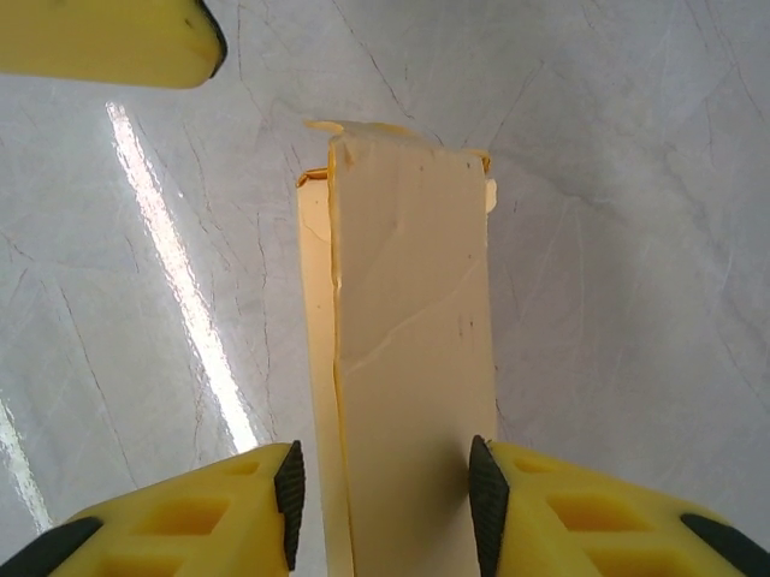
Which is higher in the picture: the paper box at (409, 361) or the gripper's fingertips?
the paper box at (409, 361)

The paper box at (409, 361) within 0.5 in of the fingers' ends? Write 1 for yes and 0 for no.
0

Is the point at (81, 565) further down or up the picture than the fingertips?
down

